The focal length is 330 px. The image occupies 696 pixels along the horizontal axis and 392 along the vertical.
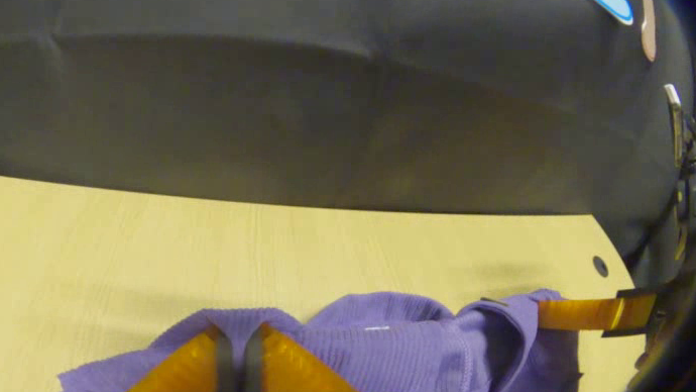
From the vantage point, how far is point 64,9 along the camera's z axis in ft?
0.563

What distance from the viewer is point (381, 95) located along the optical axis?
312 mm

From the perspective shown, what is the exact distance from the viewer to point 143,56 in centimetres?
23.0

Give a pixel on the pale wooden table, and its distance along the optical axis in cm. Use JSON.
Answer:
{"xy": [76, 282], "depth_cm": 20.0}

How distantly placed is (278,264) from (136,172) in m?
0.209

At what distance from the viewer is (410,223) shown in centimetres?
42.3

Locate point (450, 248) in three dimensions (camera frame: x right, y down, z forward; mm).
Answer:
(138, 76, 405)

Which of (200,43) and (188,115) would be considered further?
(188,115)

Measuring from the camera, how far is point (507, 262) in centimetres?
41.5

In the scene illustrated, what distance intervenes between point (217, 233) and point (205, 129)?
12.5 cm

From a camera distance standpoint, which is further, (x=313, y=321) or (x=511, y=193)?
(x=511, y=193)

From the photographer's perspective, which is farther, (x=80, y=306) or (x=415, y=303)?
(x=415, y=303)

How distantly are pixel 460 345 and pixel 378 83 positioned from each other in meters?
0.261

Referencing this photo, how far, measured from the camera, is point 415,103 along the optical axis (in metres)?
0.326

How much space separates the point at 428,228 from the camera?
425 mm

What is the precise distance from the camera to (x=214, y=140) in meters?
0.311

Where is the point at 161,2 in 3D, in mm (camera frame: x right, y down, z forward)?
(-150, -200, 204)

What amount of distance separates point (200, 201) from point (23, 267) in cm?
21.8
